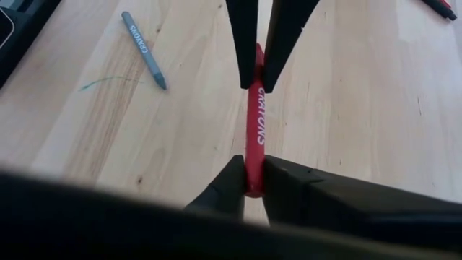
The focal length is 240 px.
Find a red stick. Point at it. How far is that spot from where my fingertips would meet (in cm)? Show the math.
Where the fingertips would meet: at (253, 169), depth ≈ 10.9 cm
Red stick: at (255, 103), depth ≈ 10.8 cm
Forward = object depth - fingertip depth = 10.8 - 10.9 = -0.1 cm
Right of the fingertips ≈ 0.1 cm
Down from the fingertips ≈ -3.0 cm
Distance = sqrt(forward^2 + right^2 + down^2) = sqrt((-0.1)^2 + 0.1^2 + (-3.0)^2) = 3.0 cm
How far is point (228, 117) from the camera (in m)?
0.216
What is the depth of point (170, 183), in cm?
18.6
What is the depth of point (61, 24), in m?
0.213
